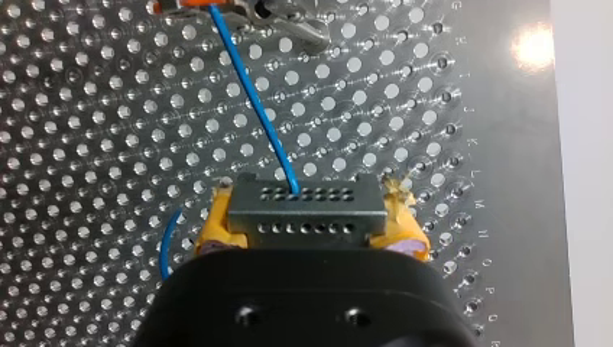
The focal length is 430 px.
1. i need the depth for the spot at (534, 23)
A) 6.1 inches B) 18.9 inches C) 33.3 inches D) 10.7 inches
D
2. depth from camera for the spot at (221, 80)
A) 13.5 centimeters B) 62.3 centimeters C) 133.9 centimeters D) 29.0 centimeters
D
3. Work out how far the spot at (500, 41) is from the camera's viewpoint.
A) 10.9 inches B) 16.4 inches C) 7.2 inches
A
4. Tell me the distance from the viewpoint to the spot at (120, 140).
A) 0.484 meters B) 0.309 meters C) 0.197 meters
B
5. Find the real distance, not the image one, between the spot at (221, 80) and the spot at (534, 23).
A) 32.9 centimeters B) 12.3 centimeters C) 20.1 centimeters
C
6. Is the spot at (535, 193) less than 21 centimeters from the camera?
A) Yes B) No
B
